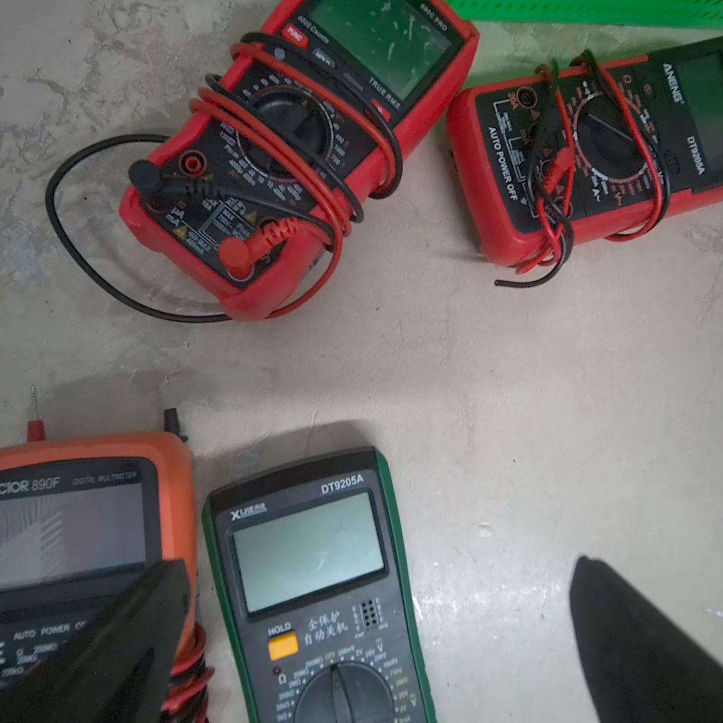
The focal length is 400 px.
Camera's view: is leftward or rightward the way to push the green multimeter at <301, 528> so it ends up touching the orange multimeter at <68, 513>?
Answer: Leftward.
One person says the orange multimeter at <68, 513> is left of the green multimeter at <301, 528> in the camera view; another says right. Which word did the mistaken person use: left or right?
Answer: Right.
